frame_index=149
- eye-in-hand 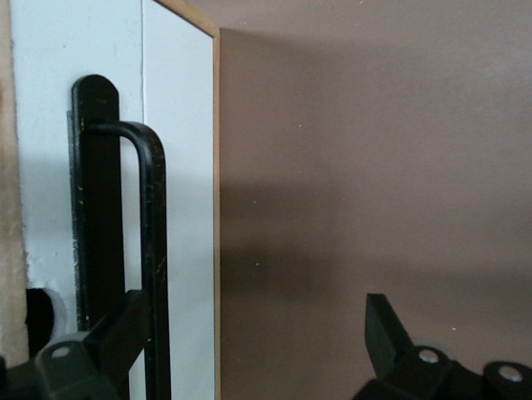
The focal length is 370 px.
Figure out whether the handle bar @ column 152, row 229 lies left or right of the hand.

left

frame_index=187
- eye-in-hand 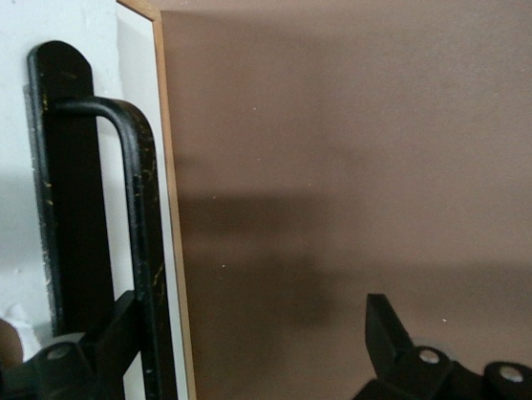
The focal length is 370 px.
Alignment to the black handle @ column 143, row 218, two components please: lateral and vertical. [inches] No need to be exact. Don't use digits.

two inches to the left, two inches up

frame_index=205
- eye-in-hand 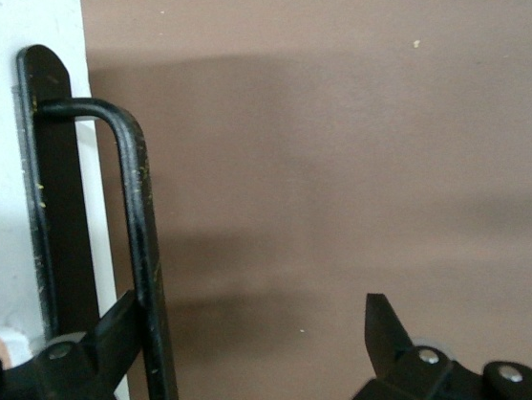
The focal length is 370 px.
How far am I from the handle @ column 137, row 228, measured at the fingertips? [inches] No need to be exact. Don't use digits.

three inches

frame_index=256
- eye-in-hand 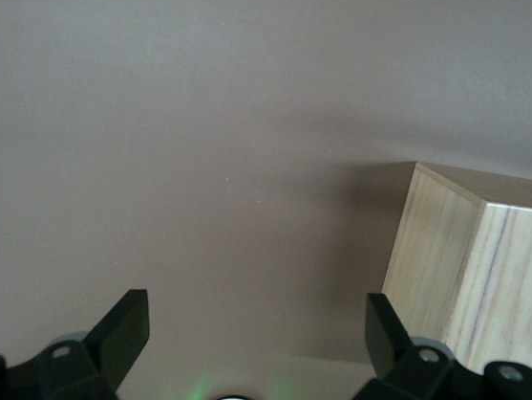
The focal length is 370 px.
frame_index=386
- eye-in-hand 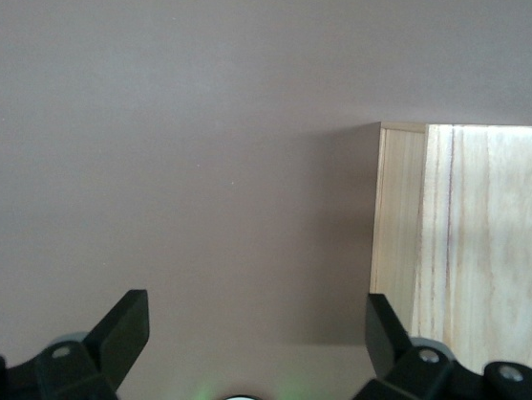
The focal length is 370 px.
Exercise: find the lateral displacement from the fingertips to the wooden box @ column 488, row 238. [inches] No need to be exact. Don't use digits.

ten inches to the right

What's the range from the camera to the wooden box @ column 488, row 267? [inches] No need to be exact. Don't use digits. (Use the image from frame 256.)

seventeen inches

